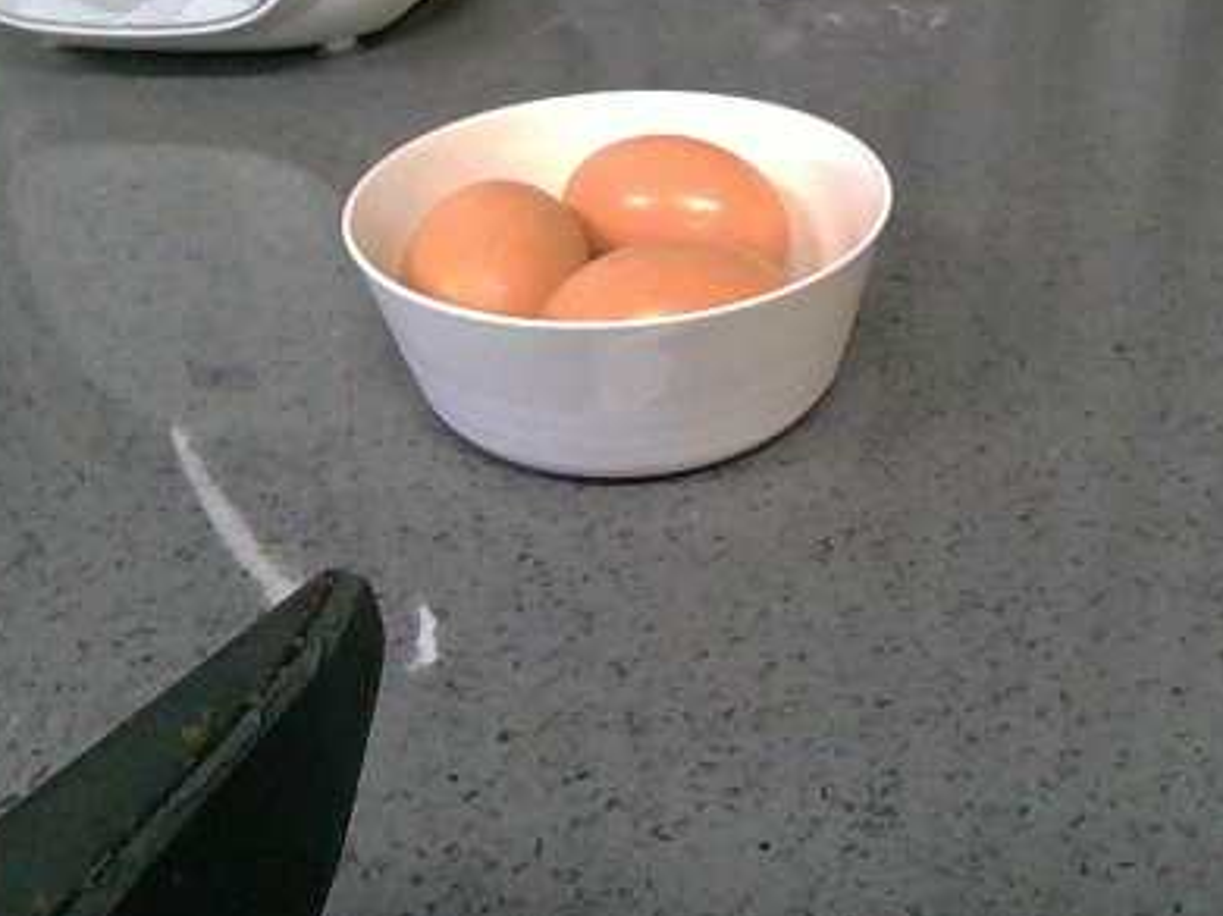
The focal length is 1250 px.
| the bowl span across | 96 mm |
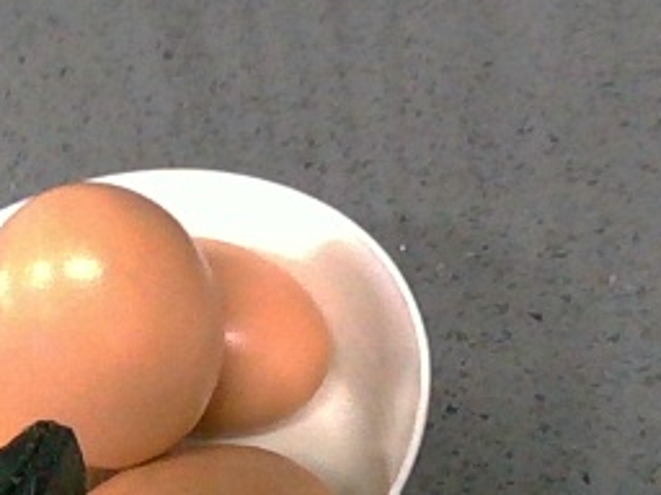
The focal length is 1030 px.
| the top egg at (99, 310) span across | 48 mm |
